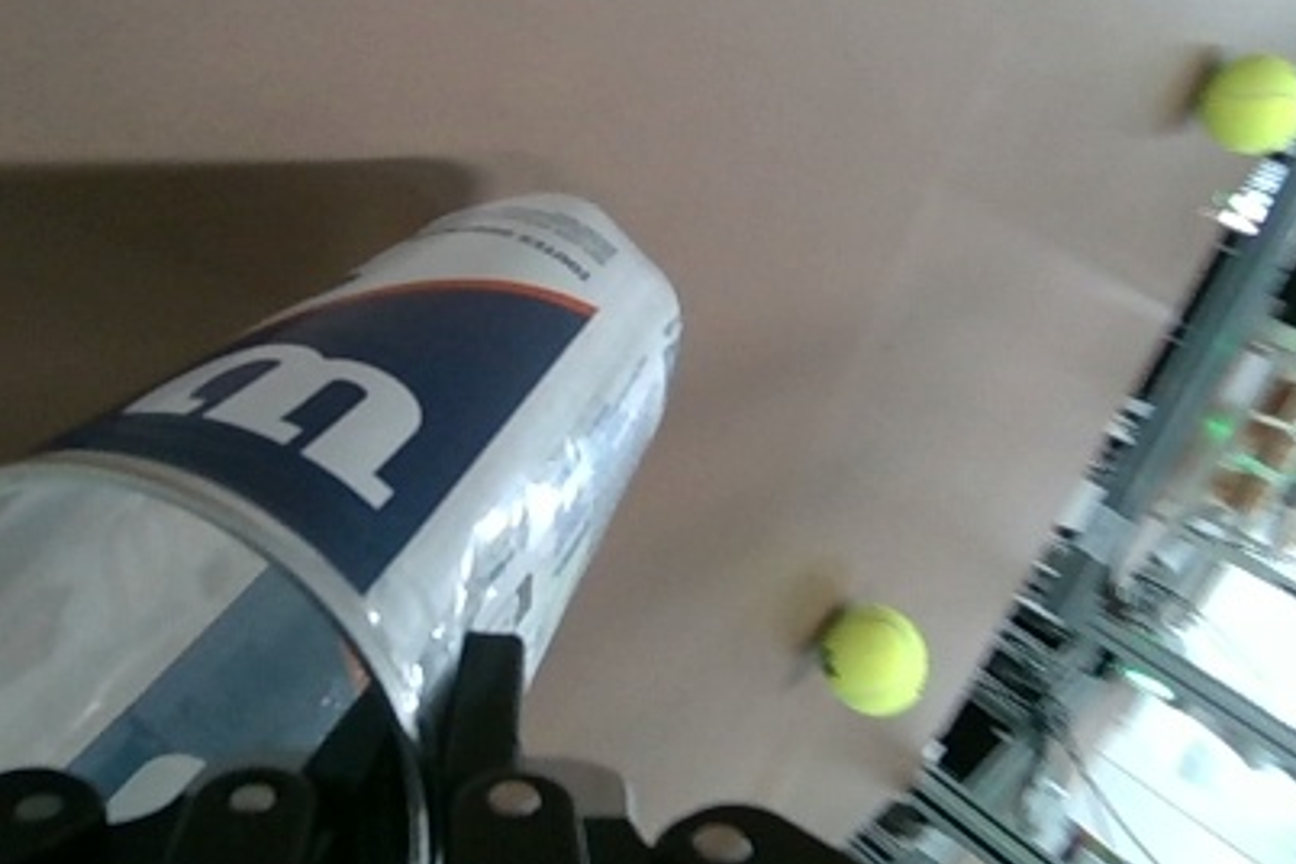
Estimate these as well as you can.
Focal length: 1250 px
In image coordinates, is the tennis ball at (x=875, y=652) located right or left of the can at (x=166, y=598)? right
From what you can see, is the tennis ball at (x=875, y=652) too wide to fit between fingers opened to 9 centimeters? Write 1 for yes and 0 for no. 0
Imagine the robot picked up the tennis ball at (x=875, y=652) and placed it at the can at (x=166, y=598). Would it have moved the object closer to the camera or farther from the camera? closer
